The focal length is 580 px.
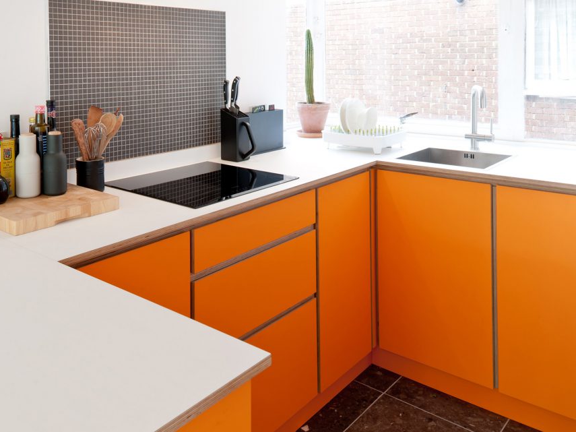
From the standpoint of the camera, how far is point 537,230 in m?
2.15

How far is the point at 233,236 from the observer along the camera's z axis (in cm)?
190

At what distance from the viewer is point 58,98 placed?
2041mm

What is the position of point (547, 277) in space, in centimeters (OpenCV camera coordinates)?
(97, 23, 216)

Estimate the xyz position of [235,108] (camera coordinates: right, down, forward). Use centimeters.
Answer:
(-24, -49, 260)

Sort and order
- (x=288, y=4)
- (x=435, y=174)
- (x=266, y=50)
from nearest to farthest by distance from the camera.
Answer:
(x=435, y=174) → (x=266, y=50) → (x=288, y=4)

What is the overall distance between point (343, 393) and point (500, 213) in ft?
3.46

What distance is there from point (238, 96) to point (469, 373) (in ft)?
5.38

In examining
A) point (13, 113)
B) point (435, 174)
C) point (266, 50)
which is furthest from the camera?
point (266, 50)

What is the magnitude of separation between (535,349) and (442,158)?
103 cm

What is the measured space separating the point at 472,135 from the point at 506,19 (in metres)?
0.64

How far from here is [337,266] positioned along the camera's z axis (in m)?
2.42

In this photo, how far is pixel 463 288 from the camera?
93.9 inches

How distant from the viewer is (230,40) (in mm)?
2700

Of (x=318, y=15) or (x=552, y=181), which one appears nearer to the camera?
(x=552, y=181)

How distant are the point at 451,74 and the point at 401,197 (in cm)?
99

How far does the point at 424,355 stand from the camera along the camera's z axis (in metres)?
2.57

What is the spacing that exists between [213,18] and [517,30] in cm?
149

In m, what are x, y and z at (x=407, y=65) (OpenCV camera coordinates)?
(0.67, -0.85, 3.26)

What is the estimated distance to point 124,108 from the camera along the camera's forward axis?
7.49ft

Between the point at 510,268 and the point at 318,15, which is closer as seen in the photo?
the point at 510,268

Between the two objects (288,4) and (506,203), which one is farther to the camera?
(288,4)

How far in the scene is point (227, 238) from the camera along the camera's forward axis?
1874 millimetres
